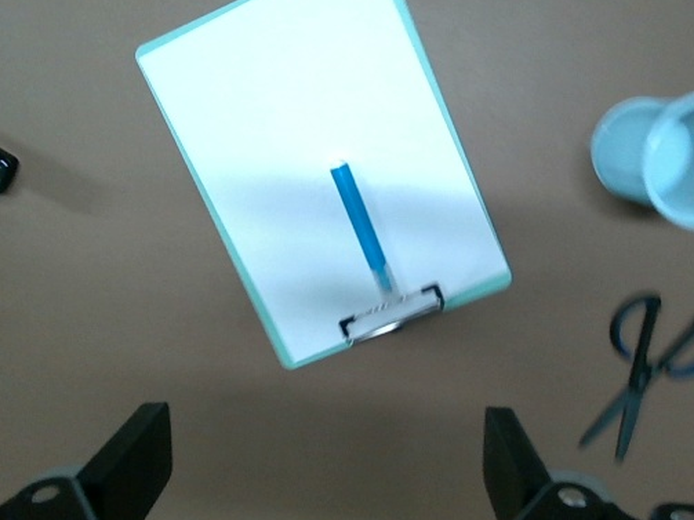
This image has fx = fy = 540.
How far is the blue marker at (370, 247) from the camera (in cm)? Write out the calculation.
Physical span ≈ 12.2 cm
Edge pixels: (338, 165), (390, 295)
Span in the image = √((390 - 338)² + (295 - 165)²) = 140 px
Depth = focal length × physical span / span in the image = 540 × 12.2 / 140 = 47.1 cm
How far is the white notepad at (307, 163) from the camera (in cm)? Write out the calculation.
Physical span ≈ 22.0 cm
Edge pixels: (207, 203), (446, 110)
Span in the image = √((446 - 207)² + (203 - 110)²) = 256 px
Depth = focal length × physical span / span in the image = 540 × 22.0 / 256 = 46.4 cm
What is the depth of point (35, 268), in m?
0.482
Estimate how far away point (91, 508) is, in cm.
10.9
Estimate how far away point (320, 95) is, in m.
0.444
